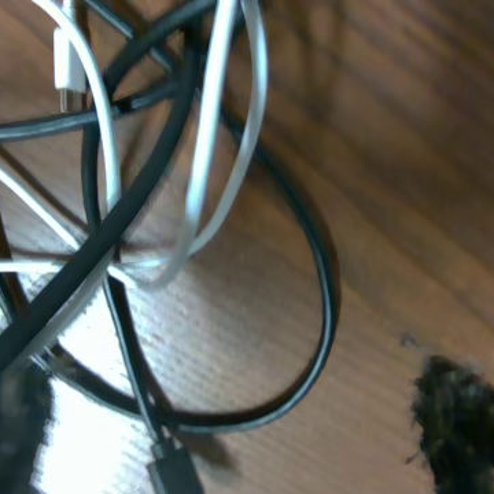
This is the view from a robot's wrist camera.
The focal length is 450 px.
vertical distance from gripper axis to the plug @ 172,474 (end-effector frame), in m?
Down: 0.070 m.
If I wanted my jaws lined up with the plug @ 172,474, how far would I slide sideways, in m?
Left: 0.019 m.
If we only count the gripper's forward direction, how far is the plug @ 172,474 from the fingertips, in m?
0.039 m.
